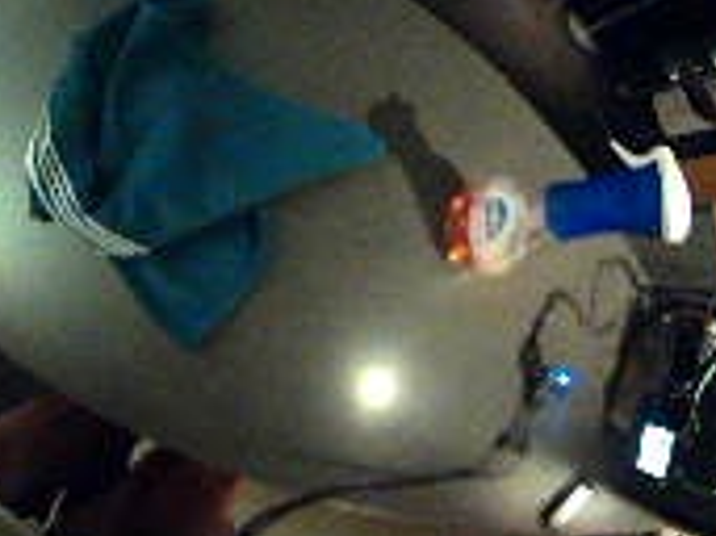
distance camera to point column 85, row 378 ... 259 mm
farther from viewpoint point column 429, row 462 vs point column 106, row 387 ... Point column 429, row 462
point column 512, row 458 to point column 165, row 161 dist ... 645 mm
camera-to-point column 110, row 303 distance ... 276 mm
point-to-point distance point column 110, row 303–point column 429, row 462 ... 453 mm
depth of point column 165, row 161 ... 267 mm
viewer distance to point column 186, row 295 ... 291 mm
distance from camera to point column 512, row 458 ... 450 mm
